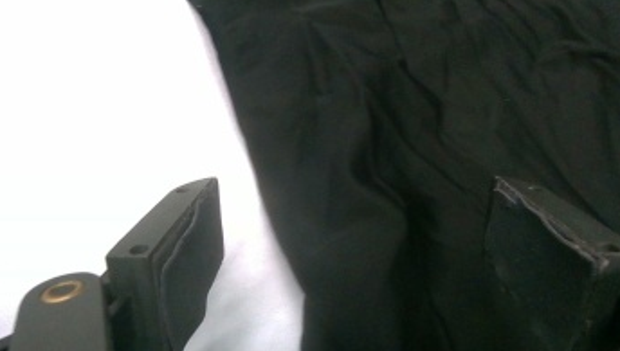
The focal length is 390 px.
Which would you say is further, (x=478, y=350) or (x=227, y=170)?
(x=227, y=170)

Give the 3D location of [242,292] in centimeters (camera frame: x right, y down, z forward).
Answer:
(-1.9, 3.3, 11.0)

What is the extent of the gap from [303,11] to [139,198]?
9.1cm

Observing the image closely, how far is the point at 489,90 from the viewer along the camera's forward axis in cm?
14.9

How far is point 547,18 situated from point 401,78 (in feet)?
0.246

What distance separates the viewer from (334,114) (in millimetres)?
124

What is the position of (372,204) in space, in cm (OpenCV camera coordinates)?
(1.6, 0.7, 10.0)

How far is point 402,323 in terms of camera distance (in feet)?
0.293

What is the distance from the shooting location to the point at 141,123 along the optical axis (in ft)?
0.425

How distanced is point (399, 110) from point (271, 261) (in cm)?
7.1

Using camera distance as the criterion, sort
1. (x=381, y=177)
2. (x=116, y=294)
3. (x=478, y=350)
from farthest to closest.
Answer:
(x=381, y=177), (x=478, y=350), (x=116, y=294)

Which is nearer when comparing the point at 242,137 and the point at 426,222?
the point at 426,222

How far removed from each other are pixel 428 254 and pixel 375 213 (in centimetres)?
1.7

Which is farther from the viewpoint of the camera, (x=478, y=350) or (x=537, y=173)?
(x=537, y=173)

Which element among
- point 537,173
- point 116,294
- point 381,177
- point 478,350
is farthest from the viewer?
point 537,173

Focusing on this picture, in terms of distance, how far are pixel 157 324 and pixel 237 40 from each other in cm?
11.1

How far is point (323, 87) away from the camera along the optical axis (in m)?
0.131

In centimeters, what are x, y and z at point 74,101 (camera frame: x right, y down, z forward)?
(-7.8, -2.5, 13.0)

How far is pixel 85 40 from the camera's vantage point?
141 millimetres

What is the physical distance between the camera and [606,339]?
6.3 cm

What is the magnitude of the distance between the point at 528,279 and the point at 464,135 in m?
0.074

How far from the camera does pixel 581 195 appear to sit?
13.5cm

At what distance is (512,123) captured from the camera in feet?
0.472
